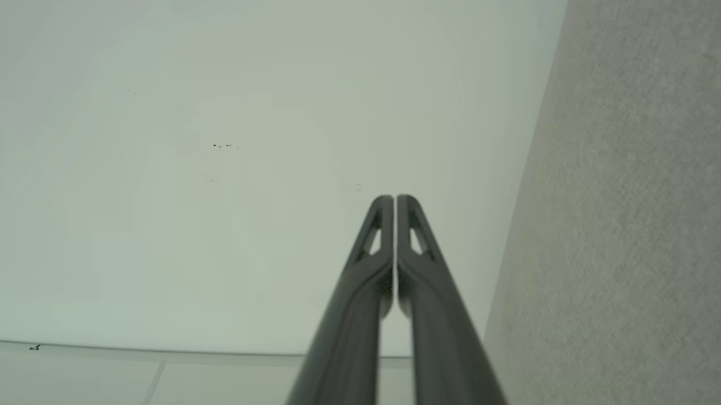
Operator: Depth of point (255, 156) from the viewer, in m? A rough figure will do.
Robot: Around 0.68 m
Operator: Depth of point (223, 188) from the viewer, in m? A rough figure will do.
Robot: Around 0.70 m
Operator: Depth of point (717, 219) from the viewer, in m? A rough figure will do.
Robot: Around 0.15 m
